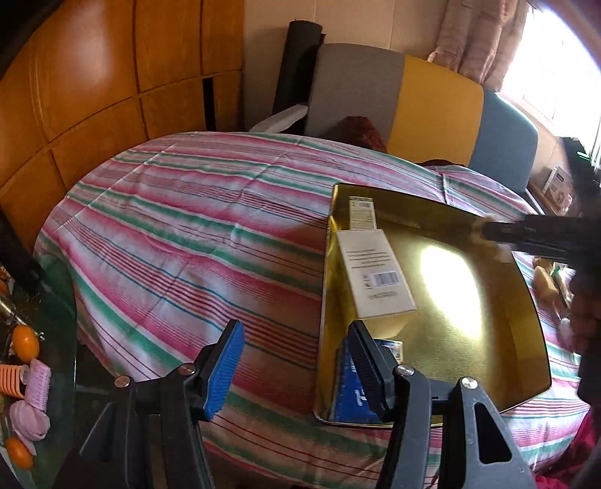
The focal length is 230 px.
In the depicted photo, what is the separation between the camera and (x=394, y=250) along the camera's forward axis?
282 millimetres

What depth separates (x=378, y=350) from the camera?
86 millimetres

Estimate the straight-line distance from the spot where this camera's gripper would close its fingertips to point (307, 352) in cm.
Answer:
8.0

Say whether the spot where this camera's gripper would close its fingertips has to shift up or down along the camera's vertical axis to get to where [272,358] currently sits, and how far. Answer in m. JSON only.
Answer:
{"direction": "down", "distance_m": 0.049}

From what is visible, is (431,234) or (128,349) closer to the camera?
(128,349)

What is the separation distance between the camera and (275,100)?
37.15 inches

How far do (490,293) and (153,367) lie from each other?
1.376ft

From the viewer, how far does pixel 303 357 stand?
19.1cm

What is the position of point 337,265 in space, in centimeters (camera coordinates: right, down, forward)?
(3.7, 0.2, 20.3)

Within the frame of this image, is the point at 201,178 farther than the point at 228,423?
Yes

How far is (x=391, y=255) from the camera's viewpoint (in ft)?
0.65

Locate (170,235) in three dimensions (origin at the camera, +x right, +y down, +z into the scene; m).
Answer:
(-0.171, -0.037, 0.282)

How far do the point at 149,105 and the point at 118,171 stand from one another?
40.6 cm

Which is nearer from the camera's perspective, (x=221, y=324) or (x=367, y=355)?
(x=367, y=355)

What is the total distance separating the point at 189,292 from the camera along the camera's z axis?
22.6 centimetres

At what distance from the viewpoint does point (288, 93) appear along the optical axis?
0.88 meters

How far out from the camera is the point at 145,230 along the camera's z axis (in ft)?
0.94

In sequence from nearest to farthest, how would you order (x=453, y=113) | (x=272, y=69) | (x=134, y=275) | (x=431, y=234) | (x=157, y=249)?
(x=134, y=275)
(x=157, y=249)
(x=431, y=234)
(x=453, y=113)
(x=272, y=69)

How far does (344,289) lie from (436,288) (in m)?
0.15

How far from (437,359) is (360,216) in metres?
0.18

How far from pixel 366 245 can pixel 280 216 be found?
14.7cm

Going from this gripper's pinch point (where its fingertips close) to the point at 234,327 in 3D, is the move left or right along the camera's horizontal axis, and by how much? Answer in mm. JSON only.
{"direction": "left", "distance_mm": 28}

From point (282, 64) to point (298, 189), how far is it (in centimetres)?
96.2

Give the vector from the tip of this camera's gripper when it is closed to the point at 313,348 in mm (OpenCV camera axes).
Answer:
(16, 42, 67)

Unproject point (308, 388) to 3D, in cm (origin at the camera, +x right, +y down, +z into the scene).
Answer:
(1.1, 10.5, 17.4)

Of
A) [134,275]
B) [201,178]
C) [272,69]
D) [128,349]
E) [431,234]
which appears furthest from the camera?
[272,69]

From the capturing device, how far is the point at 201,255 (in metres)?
0.26
